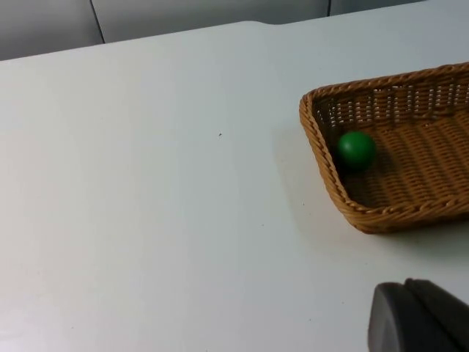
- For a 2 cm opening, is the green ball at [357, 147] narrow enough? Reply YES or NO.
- NO.
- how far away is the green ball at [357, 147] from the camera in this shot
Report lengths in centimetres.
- Roughly 48.7 cm.
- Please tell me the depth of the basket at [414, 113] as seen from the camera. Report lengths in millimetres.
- Roughly 550 mm.
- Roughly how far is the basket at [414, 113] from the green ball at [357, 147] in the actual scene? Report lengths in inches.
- Roughly 4.5 in.
